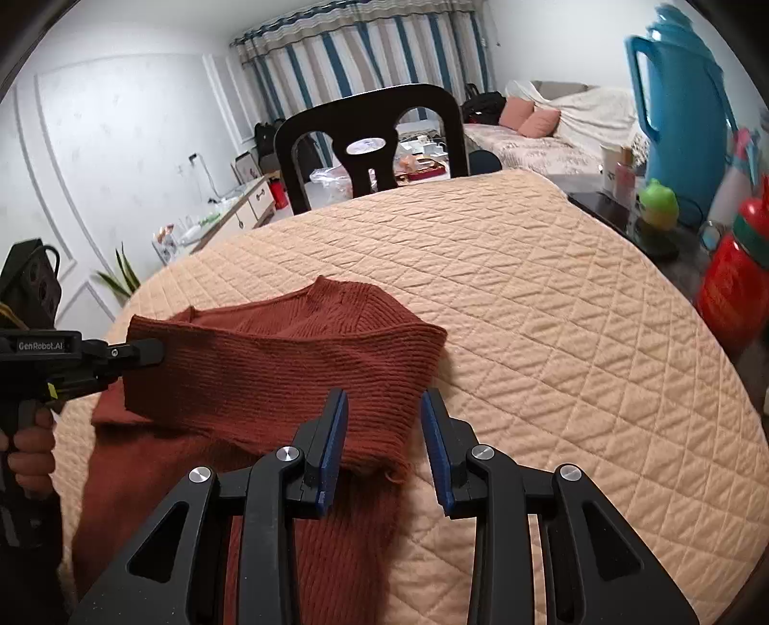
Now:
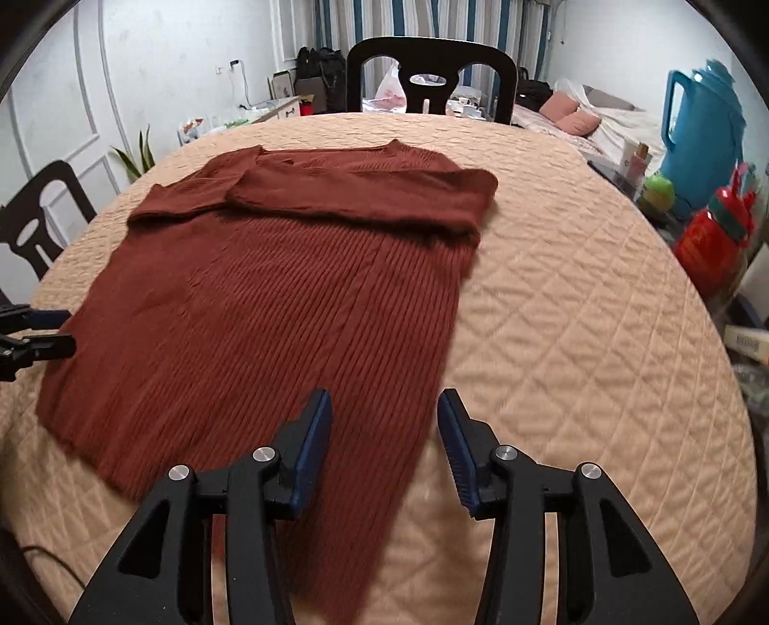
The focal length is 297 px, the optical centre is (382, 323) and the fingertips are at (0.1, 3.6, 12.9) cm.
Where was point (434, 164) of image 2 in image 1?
[366, 311]
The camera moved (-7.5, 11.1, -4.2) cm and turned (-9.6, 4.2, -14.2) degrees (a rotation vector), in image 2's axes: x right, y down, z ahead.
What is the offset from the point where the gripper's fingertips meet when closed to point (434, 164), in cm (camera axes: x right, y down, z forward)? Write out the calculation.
In image 1: (366, 311)
Lens distortion: too large to triangulate
Estimated depth ≈ 27.1 cm
Right of the camera ≈ 5.4 cm
Down from the camera ≈ -16.4 cm
Offset = (right, down, depth) − fingertips = (5.4, -16.4, 27.1) − (0.1, 3.6, 12.9) = (5.3, -20.0, 14.2) cm
Would the fingertips close on that exact spot? no
